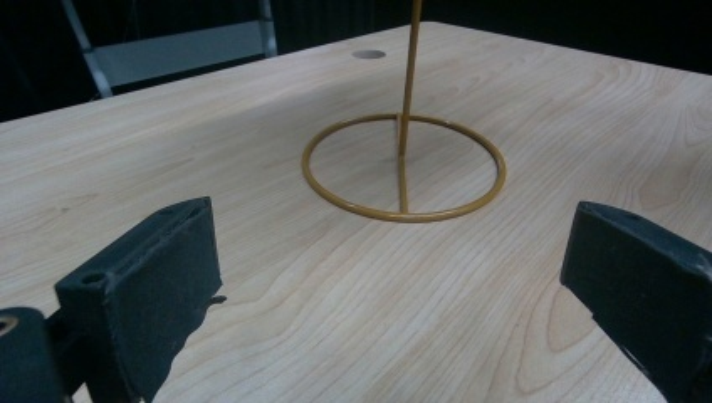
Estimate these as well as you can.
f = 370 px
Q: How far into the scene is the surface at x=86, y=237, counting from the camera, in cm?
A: 22.7 cm
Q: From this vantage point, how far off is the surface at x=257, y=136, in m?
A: 0.333 m
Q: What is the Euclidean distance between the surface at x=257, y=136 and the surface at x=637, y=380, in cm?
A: 30.7 cm
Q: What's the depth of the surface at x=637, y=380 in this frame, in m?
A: 0.153 m
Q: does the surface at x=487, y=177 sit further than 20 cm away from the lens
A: yes
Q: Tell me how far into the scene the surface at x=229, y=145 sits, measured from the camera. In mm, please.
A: 320 mm
